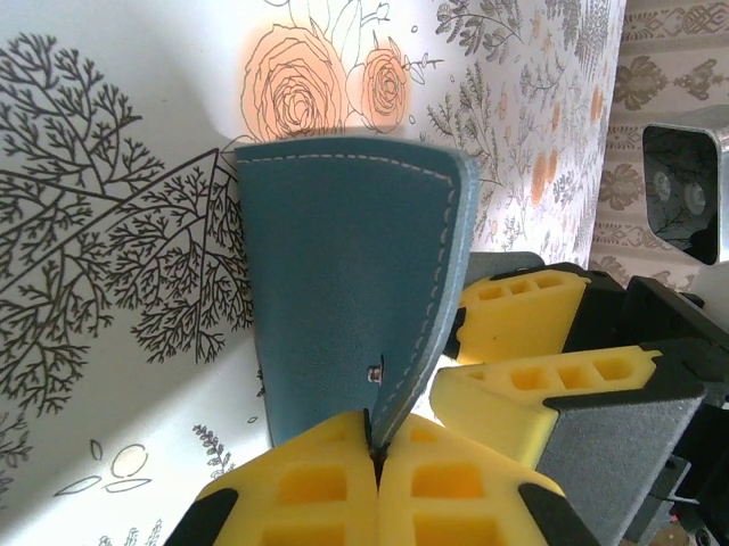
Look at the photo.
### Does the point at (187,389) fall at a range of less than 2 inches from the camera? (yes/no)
No.

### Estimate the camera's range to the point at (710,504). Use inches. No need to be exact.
As far as I can tell, the point at (710,504) is 5 inches from the camera.

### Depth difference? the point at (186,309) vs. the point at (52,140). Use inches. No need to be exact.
How much farther the point at (186,309) is than the point at (52,140) from the camera: 1 inch.

